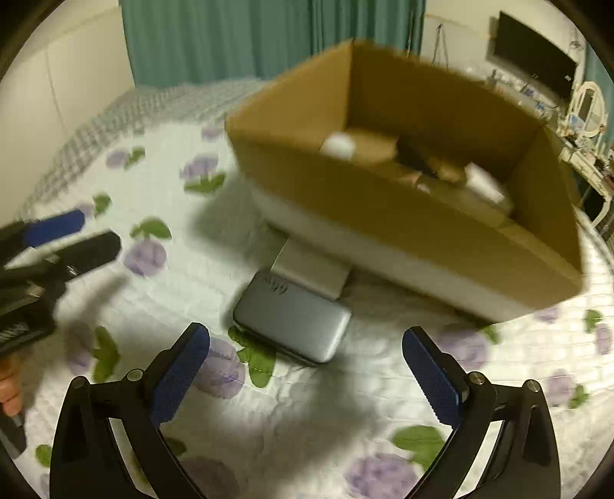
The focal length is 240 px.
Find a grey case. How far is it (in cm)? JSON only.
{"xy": [292, 318], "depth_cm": 13.7}
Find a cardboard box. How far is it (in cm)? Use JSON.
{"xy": [446, 245], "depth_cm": 9.6}
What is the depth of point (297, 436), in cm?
11.4
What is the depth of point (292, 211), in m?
0.141
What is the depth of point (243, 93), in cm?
35.5
